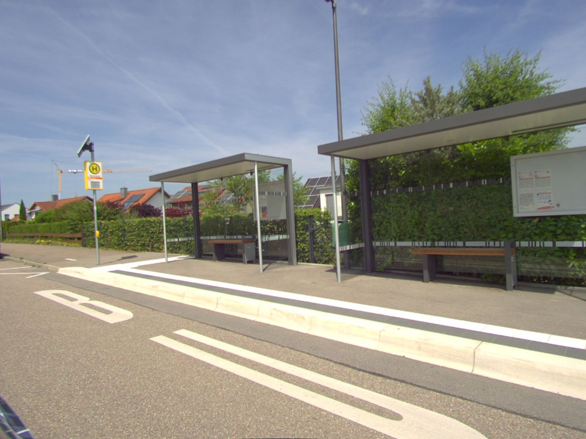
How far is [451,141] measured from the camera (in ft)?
22.8

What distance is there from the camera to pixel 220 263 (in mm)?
10237

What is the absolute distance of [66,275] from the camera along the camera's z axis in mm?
10523

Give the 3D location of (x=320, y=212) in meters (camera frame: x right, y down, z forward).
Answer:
(0.74, -0.19, 9.86)

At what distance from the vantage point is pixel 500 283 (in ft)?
21.0

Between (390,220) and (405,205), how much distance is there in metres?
0.41

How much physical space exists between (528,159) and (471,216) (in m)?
1.23

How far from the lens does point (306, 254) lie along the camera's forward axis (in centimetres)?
973

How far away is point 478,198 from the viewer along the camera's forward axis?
21.6ft

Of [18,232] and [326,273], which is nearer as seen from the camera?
[326,273]

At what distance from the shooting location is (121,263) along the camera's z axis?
11.4 meters

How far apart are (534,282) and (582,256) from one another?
2.83ft

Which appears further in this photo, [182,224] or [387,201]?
[182,224]

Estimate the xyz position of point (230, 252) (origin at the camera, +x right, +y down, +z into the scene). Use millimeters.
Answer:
(-1937, 1014, 11299)

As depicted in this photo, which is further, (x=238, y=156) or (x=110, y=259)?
(x=110, y=259)

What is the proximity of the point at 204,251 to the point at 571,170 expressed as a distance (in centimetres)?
1009

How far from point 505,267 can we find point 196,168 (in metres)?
6.90

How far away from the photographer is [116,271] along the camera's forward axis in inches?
385

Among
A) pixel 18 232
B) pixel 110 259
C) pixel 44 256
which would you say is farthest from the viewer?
pixel 18 232

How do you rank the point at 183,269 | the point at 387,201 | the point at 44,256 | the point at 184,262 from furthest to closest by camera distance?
the point at 44,256 → the point at 184,262 → the point at 183,269 → the point at 387,201

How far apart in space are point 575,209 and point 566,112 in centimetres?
139

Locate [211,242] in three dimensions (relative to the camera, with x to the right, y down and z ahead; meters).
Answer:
(-2.38, 0.66, 10.56)

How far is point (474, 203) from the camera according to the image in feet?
21.5
